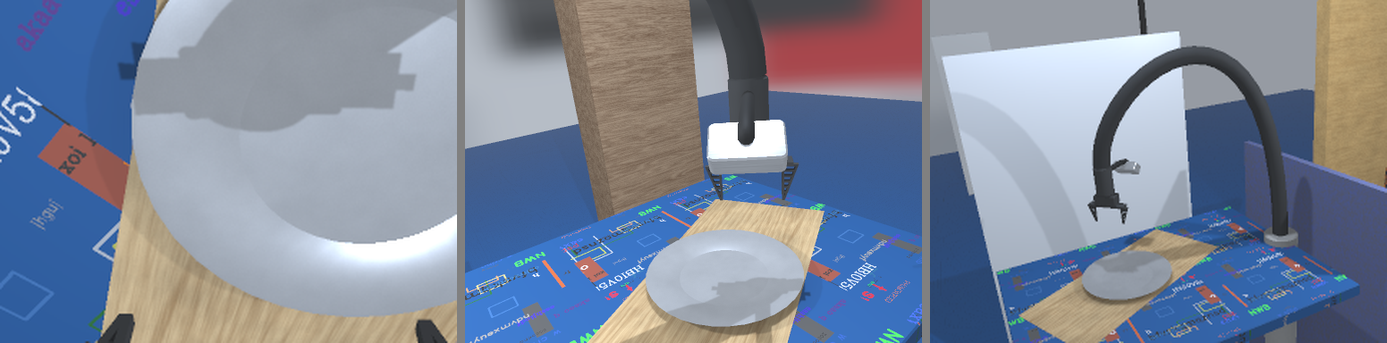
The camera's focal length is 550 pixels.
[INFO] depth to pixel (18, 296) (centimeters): 33.9
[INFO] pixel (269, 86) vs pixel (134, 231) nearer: pixel (269, 86)
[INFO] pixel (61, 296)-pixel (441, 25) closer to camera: pixel (441, 25)
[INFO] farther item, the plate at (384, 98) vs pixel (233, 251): pixel (233, 251)
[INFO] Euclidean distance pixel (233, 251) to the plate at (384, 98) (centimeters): 11.1
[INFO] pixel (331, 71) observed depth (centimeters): 23.6
